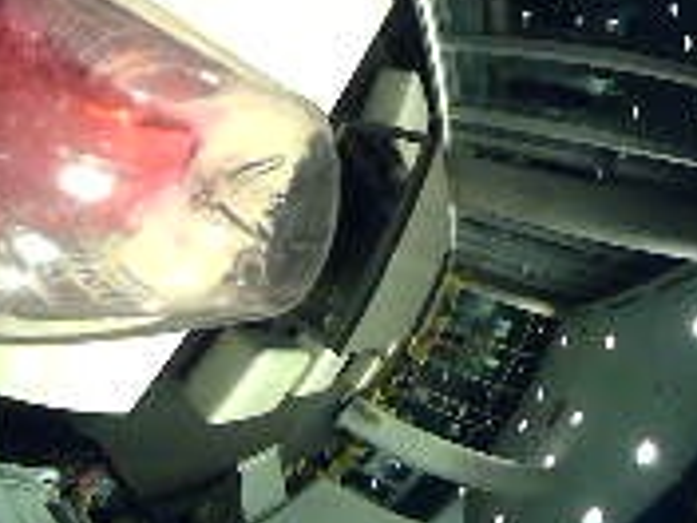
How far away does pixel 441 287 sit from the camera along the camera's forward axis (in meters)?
7.883

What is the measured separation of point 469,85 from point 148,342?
368.6cm

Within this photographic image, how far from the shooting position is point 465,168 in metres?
3.481

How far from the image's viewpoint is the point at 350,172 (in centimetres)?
194.4

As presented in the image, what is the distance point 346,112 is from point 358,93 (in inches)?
6.73

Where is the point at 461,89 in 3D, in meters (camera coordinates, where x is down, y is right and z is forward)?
(-1.795, 1.391, 3.019)

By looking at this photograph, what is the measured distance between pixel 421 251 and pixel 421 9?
1.431 meters

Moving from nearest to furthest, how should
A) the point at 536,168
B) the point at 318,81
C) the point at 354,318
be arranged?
the point at 318,81 → the point at 354,318 → the point at 536,168

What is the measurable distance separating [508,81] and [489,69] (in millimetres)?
298

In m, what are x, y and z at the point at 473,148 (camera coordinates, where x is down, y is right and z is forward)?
(-1.361, 1.744, 3.862)

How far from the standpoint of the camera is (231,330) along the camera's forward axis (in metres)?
1.488

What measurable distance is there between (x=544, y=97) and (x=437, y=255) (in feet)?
7.790

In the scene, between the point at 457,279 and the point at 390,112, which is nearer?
the point at 390,112

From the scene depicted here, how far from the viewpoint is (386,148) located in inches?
84.99

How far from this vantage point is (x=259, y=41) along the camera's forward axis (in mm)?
281

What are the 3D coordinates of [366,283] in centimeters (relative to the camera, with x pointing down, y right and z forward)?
(8.7, 7.1, 127.6)

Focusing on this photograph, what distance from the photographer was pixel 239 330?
1495mm

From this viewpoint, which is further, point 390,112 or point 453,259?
point 453,259

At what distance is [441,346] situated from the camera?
719.6 cm

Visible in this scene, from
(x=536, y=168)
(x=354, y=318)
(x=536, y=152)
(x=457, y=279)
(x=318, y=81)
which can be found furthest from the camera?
(x=457, y=279)

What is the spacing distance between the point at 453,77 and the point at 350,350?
8.809 feet

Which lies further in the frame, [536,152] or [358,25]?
[536,152]

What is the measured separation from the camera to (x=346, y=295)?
8.588ft
